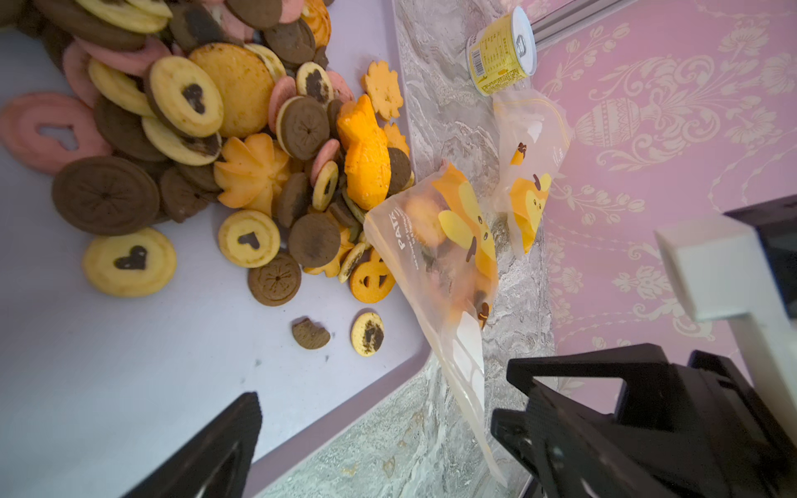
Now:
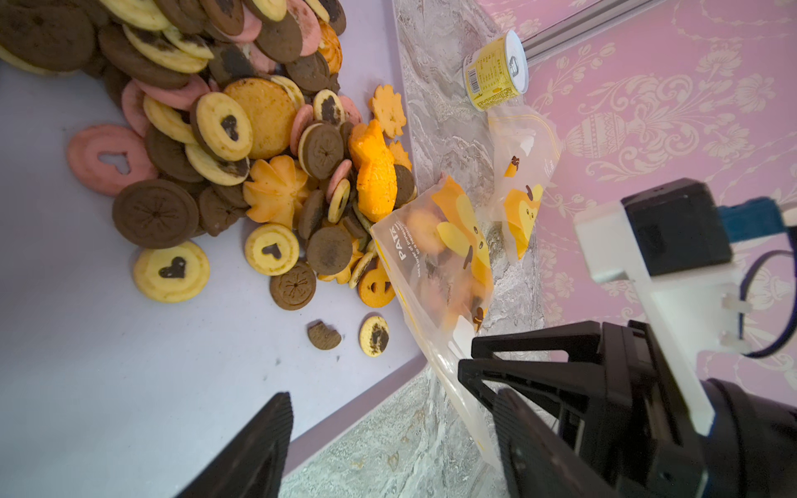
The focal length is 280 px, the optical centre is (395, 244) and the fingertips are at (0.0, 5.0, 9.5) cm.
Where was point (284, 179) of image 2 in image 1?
[260, 159]
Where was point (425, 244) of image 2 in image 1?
[424, 234]
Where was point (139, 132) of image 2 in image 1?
[87, 102]
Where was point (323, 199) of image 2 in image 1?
[306, 183]
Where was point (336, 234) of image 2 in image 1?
[321, 222]
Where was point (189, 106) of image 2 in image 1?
[143, 71]
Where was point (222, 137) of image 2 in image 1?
[183, 108]
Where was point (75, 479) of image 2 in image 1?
out of view
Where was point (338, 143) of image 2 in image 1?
[323, 120]
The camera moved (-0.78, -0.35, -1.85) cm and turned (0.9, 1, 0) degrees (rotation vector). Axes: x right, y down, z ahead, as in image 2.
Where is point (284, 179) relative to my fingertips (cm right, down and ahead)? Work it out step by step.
Match in image 1: (260, 159)
Lens distortion: small
With the camera's turn undone = (260, 159) rotated by (-0.9, -1, 0) degrees = (255, 163)
Shift in x = 255 - 284 = -29 px
Pixels from centre = 255 - 395 = -140 px
Depth = (focal length · move right - pixels from centre · move ahead) / shift = (280 · (-0.78) - (-140) · (-1.85)) / (-29) = (-218.4 - 259) / (-29) = -477.4 / (-29) = 16.5 cm
Right of the camera ≈ -6.5 cm
Down from the camera ≈ -3.6 cm
Offset = (right, down, depth) - fingertips = (-6.5, -3.6, 16.5) - (0.0, 5.0, 9.5) = (-6.5, -8.6, 7.0) cm
Between the fingers? no
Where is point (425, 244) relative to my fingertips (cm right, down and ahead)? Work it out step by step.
Match in image 1: (424, 234)
Lens distortion: small
With the camera's turn undone = (424, 234) rotated by (-0.9, -1, 0) degrees = (419, 238)
Shift in x = 419 - 425 = -6 px, too small to triangulate
Estimated depth ≈ 22.1 cm
Right of the camera = (x - centre x) · depth / focal length = (425 - 395) · 22.1 / 280 = 2.4 cm
Down from the camera = (y - centre y) · depth / focal length = (244 - 244) · 22.1 / 280 = 0.0 cm
Offset = (right, down, depth) - fingertips = (2.4, 0.0, 22.1) - (0.0, 5.0, 9.5) = (2.4, -5.0, 12.6) cm
Between the fingers? no
